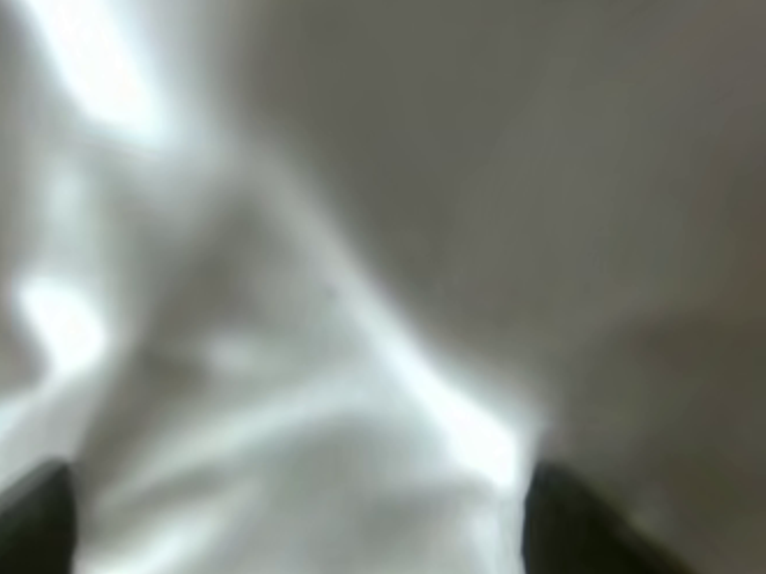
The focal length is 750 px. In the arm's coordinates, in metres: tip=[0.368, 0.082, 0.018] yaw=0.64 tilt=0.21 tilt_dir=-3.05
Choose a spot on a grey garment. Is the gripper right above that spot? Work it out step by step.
Grey garment: at (408, 160)
Spot straight below the gripper: (334, 401)
Gap right in the picture ≈ 0.010 m
Gap up in the picture ≈ 0.041 m
Picture right, in the arm's axes = (cos(yaw), sin(yaw)) = (cos(0.64), sin(0.64)) = (0.802, 0.597)
Picture up, in the arm's axes = (-sin(yaw), cos(yaw)) = (-0.597, 0.802)
Move = gap right * picture right + gap up * picture up = 0.010 * (0.802, 0.597) + 0.041 * (-0.597, 0.802) = (-0.016, 0.039) m
Goal = tip + move = (0.368, 0.082) + (-0.016, 0.039) = (0.352, 0.121) m
Length of the move = sqrt((-0.016)^2 + 0.039^2) = 0.042 m
Lined up (within 0.02 m)? 0.042 >= 0.02, so no
